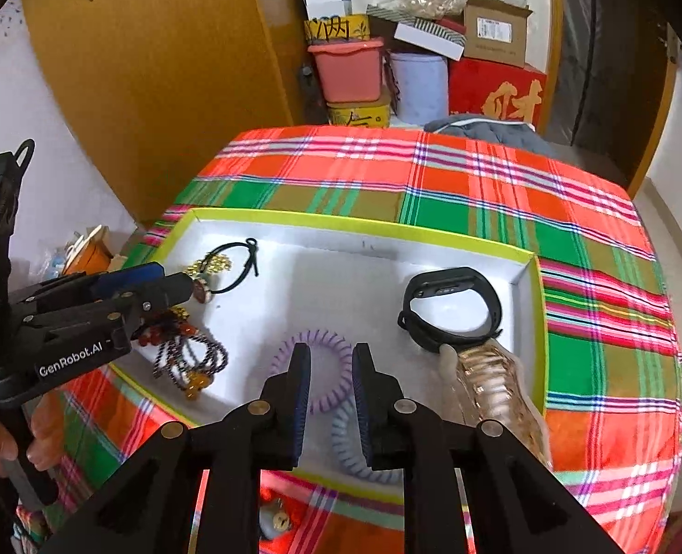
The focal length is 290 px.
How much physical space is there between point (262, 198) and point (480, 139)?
677mm

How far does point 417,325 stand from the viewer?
15.7 cm

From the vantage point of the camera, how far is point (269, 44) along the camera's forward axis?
45.5cm

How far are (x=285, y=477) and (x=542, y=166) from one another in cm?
38.6

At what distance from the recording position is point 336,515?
0.114 meters

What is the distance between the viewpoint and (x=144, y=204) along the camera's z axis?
0.898 m

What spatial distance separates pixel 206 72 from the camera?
1.628 feet

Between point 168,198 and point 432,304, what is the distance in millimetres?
1007

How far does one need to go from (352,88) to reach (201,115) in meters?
0.456

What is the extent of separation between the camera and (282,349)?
17.2 centimetres

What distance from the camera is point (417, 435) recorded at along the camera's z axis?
2.57 inches

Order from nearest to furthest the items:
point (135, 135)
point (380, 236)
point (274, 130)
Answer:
point (380, 236)
point (274, 130)
point (135, 135)

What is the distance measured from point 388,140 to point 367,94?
62.0cm

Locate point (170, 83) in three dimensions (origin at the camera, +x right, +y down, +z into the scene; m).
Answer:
(-0.429, -0.501, 0.504)

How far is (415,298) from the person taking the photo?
0.601 ft

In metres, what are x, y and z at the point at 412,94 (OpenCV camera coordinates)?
(0.238, -0.594, 0.772)

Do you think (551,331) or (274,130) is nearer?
(551,331)

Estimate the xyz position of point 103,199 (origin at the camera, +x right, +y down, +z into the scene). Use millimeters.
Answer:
(-938, -313, 805)

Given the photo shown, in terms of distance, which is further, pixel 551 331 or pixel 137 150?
pixel 137 150

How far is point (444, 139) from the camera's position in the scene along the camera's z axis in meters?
0.296

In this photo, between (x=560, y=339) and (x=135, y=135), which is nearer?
(x=560, y=339)

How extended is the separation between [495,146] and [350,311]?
0.271m

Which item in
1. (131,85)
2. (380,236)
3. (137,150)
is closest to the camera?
(380,236)
